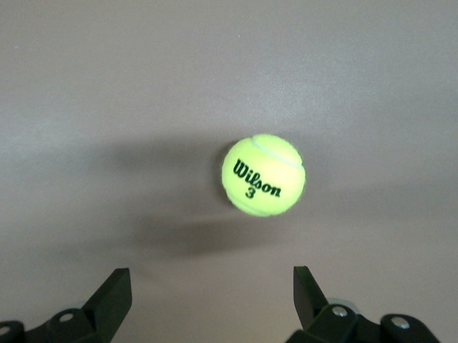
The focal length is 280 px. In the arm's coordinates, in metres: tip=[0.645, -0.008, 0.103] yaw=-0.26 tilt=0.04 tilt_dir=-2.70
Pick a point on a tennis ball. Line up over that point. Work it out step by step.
Tennis ball: pixel (262, 171)
Where the gripper would land: (221, 217)
Offset right in the image ≈ 0.034 m
Offset up in the image ≈ 0.054 m
Image right, in the arm's axes = (cos(yaw), sin(yaw)) = (cos(-0.26), sin(-0.26)) = (0.966, -0.257)
Image up, in the arm's axes = (-sin(yaw), cos(yaw)) = (0.257, 0.966)
Move = offset right × image right + offset up × image up = 0.034 × (0.966, -0.257) + 0.054 × (0.257, 0.966) = (0.047, 0.043) m
Target = tip + move = (0.645, -0.008) + (0.047, 0.043) = (0.692, 0.035) m
Distance to move = √(0.047² + 0.043²) = 0.064 m
Lined up already (within 0.02 m)? 0.064 ≥ 0.02, so no
